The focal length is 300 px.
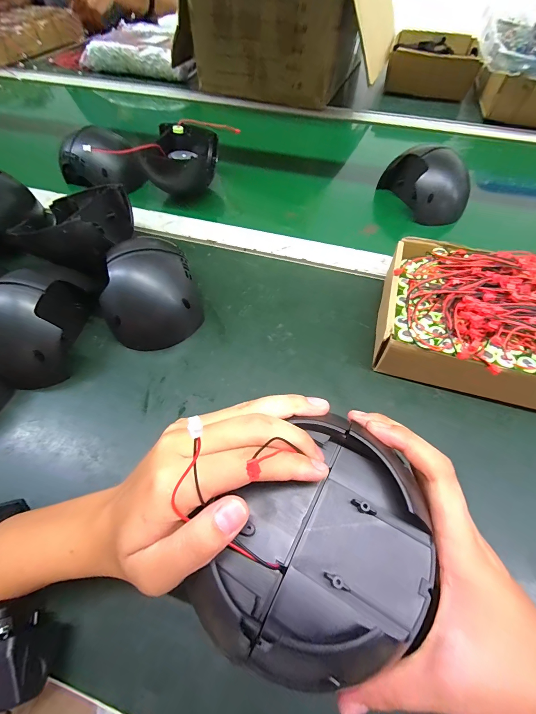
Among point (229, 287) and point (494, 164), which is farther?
point (494, 164)

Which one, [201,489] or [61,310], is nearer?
[201,489]

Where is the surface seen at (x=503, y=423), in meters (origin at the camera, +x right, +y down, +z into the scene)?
(0.208, 0.058, 0.264)

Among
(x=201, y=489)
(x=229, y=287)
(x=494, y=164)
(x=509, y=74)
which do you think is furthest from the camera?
(x=494, y=164)

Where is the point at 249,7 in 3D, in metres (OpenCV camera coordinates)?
(-0.033, -0.620, 0.531)

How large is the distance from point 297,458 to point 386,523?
0.059 meters

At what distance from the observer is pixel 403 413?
0.265 meters

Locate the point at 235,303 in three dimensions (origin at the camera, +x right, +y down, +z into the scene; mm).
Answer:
(-37, -60, 335)

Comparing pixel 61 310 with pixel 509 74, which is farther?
pixel 509 74

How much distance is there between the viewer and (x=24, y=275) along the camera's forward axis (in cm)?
27.8

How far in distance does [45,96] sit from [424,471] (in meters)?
1.473

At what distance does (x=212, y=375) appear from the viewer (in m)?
0.291

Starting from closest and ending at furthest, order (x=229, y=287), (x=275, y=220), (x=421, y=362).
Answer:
(x=421, y=362), (x=229, y=287), (x=275, y=220)

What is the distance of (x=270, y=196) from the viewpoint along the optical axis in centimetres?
86.2

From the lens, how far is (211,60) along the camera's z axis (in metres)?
0.633

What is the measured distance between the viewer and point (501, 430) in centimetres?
26.2

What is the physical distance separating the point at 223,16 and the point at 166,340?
66.7cm

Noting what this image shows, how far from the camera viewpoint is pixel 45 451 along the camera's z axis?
0.823ft

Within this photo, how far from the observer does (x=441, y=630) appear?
0.143 metres

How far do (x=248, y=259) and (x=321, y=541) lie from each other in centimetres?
32.0

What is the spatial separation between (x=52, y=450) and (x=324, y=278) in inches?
12.78

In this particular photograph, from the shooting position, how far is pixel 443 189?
15.66 inches

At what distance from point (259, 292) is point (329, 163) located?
654mm
